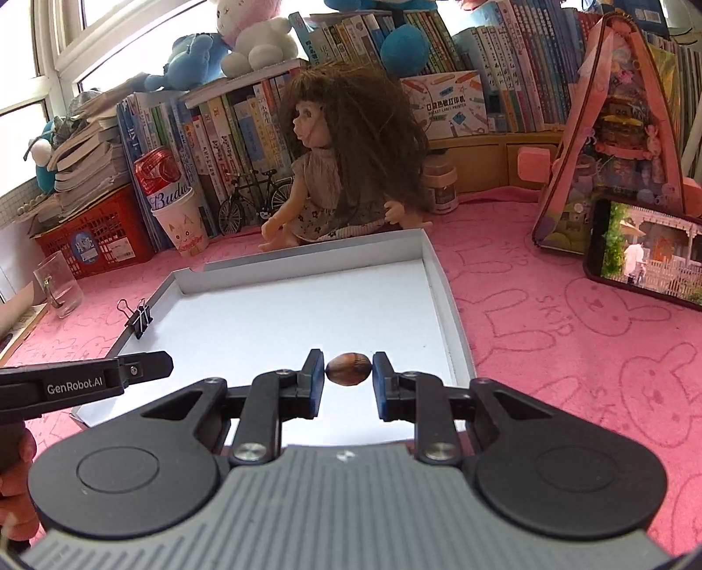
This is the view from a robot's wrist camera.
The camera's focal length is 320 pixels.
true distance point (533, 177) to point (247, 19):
51 cm.
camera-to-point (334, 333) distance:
26 cm.
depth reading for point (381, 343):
25 cm.
